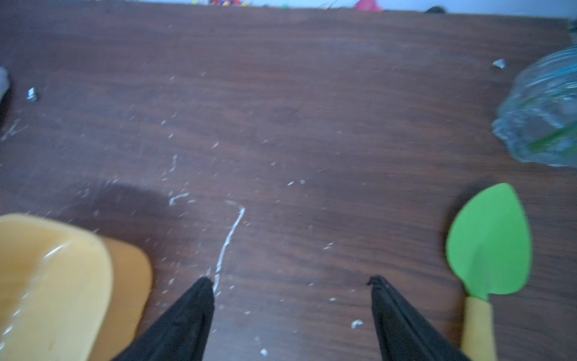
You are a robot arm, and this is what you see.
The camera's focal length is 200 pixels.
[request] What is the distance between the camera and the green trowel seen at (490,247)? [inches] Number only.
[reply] 8.3
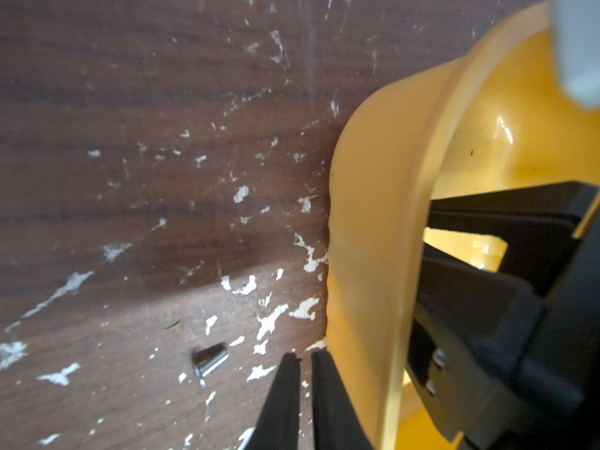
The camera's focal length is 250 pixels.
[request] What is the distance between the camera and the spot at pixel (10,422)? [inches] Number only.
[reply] 3.9
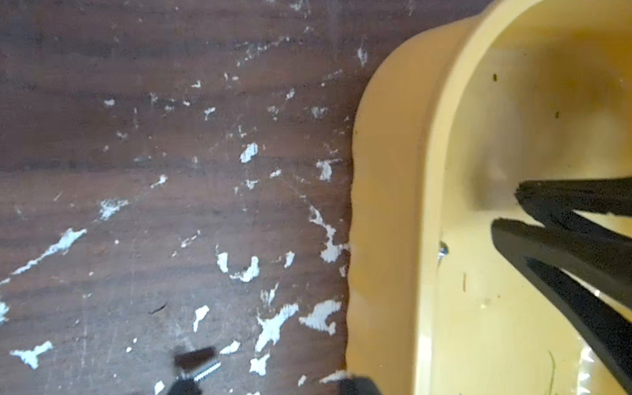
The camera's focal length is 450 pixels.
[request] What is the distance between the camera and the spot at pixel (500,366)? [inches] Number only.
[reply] 9.2
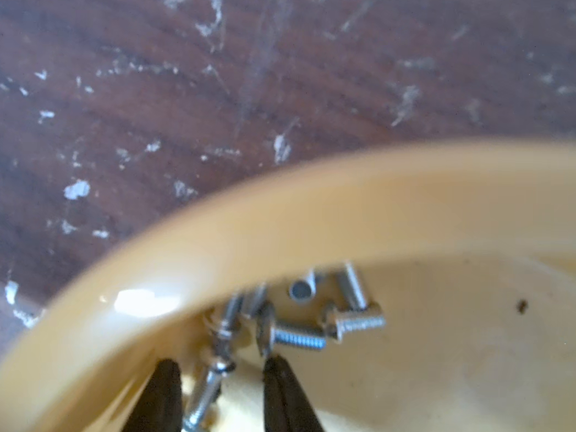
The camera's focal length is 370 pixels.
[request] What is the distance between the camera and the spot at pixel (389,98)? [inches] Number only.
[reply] 3.3
